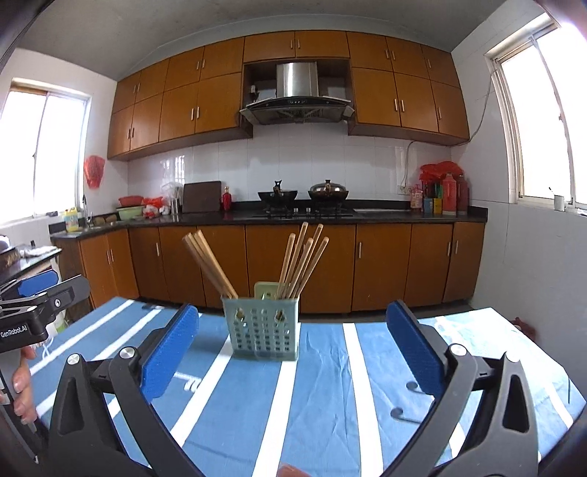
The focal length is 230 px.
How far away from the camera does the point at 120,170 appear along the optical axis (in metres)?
2.04

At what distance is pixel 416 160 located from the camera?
189.9cm

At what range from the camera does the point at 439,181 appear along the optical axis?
169.6 cm

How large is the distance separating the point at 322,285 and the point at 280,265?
333 mm

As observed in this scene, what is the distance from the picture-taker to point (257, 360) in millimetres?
400

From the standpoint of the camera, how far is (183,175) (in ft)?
7.00

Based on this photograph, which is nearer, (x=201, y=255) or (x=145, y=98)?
(x=201, y=255)

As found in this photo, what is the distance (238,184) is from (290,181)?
50.3 centimetres

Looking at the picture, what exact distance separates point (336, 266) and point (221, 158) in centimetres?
149.8

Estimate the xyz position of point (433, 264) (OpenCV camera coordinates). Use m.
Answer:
(1.080, 0.200, 1.496)

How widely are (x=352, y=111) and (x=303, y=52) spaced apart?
2.265 feet

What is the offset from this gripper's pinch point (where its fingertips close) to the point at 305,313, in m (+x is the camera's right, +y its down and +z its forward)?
(0.093, 0.549, 1.563)

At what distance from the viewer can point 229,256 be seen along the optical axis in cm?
161.7

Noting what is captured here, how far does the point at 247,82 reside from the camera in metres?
1.65

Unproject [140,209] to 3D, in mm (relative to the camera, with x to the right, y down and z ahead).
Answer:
(-1626, -309, 2008)

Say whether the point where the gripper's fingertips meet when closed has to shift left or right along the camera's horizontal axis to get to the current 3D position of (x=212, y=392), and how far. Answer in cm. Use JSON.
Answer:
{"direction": "left", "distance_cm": 13.9}

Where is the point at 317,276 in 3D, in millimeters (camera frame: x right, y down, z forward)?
(170, 274, 1597)

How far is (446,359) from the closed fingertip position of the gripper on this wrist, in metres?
0.09

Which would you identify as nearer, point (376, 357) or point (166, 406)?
point (166, 406)

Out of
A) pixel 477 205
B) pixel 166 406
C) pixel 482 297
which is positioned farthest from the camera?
pixel 477 205

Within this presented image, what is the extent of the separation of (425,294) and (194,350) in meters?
1.72

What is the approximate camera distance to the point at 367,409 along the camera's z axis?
0.27 m

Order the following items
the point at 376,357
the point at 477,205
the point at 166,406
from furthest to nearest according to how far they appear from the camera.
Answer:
the point at 477,205, the point at 376,357, the point at 166,406

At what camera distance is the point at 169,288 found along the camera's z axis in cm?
173.3

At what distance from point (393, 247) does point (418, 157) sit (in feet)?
3.53

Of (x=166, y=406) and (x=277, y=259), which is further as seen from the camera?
(x=277, y=259)

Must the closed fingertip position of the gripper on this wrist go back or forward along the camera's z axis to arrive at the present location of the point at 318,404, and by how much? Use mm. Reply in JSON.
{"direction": "forward", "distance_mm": 157}
